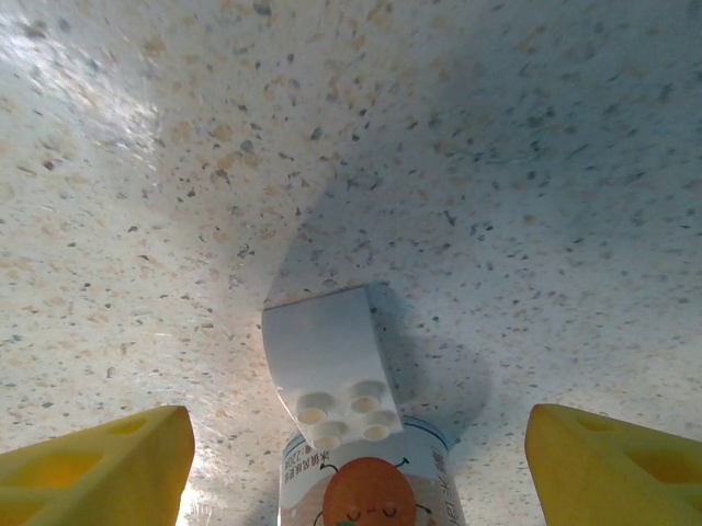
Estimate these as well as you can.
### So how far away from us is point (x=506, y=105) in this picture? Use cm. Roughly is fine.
10 centimetres.

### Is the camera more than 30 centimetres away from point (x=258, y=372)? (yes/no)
No.

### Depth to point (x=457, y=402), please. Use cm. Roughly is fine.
17 centimetres.

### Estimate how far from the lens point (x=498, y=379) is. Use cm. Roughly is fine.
16 centimetres.

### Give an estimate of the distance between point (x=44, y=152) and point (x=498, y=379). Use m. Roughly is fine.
0.16 metres.

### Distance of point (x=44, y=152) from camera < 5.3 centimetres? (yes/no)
No.

